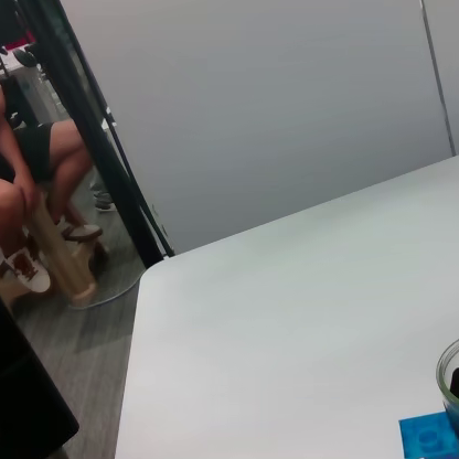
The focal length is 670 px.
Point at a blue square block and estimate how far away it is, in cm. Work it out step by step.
Pixel: (428, 436)
Endpoints: (403, 443), (454, 435)
Apparent size = sqrt((454 - 403)^2 + (443 - 435)^2) = 52 px
True size ≈ 2.9 cm
Distance from the camera = focal length * true size / apparent size = 670 * 2.9 / 52 = 37.4 cm
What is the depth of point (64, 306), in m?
2.27
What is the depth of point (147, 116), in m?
0.80
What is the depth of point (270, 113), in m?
0.79
